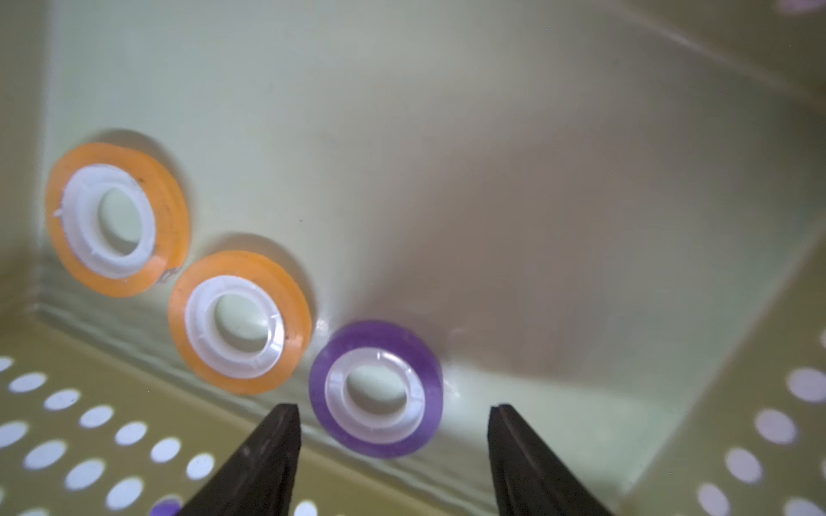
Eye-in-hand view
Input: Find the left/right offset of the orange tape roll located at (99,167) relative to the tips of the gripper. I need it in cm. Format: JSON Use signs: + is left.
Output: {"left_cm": 11.4}
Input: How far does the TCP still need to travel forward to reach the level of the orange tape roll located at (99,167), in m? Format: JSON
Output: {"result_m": 0.047}
